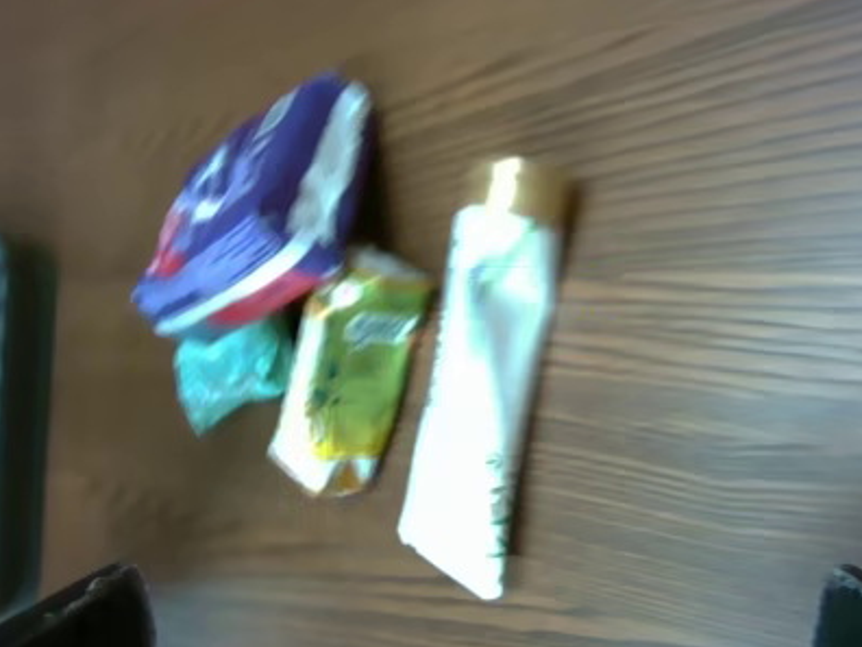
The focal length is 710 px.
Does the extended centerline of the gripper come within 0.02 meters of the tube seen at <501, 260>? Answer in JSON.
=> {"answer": false}
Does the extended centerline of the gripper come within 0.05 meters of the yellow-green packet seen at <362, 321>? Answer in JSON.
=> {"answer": false}
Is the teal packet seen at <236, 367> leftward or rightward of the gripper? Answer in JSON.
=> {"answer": "left"}
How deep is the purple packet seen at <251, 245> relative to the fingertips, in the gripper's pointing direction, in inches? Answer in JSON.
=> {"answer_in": 10.0}
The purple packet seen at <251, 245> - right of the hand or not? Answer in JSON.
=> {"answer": false}
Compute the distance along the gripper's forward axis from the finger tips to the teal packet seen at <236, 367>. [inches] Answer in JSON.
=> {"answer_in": 12.8}
